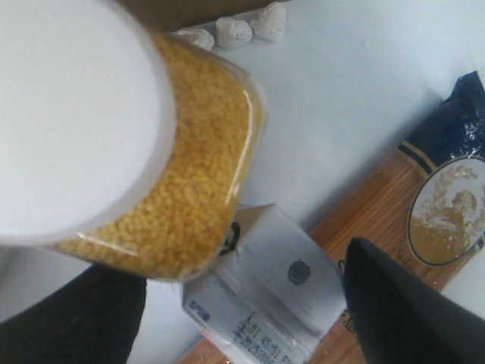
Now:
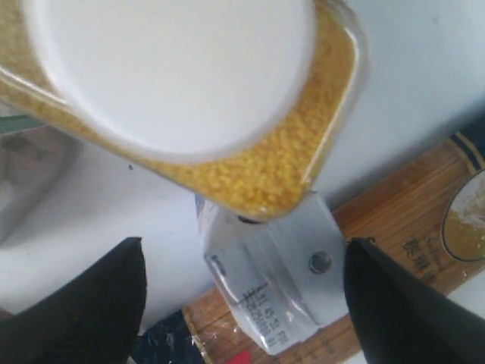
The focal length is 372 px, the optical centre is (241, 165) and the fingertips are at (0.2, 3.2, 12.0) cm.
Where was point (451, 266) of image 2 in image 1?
[426, 273]
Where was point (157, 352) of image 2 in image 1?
out of view
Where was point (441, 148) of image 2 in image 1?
[392, 159]
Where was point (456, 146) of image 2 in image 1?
[406, 155]
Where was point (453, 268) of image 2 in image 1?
[429, 275]
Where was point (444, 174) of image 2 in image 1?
[399, 183]
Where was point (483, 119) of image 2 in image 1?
[426, 124]
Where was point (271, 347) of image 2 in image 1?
out of view
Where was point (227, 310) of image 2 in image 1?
[222, 356]
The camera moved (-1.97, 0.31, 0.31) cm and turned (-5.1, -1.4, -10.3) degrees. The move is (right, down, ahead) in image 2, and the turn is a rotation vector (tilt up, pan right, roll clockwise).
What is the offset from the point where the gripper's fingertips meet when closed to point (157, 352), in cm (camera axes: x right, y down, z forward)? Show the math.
In image 1: out of view, so can't triangulate
Depth: about 20.2 cm
Right of the camera: about -4.5 cm
Down from the camera: about 10.0 cm
Offset = (right, down, depth) - fingertips = (-4.5, 10.0, 20.2) - (0.2, 3.2, 12.0) = (-4.7, 6.8, 8.2) cm
Between the fingers? no
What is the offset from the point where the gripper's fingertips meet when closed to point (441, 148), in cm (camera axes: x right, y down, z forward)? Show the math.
In image 1: (392, 159)
Lens distortion: small
With the camera's turn undone = (392, 159) rotated by (5.1, 1.4, 10.3) degrees = (405, 154)
Parallax in x = 405 - 441 = -36 px
Pixels from centre = 405 - 241 = 164 px
Depth = (focal length * move right - pixels from centre * move ahead) / parallax = (372 * (-1.97) - 164 * 0.31) / (-36) = (-732.84 - 50.84) / (-36) = -783.68 / (-36) = 21.8 cm
Right of the camera = (x - centre x) * depth / focal length = (441 - 241) * 21.8 / 372 = 11.7 cm
Down from the camera = (y - centre y) * depth / focal length = (148 - 165) * 21.8 / 372 = -1.0 cm
Offset = (right, down, depth) - fingertips = (11.7, -1.0, 21.8) - (0.2, 3.2, 12.0) = (11.5, -4.2, 9.8) cm
Between the fingers? no
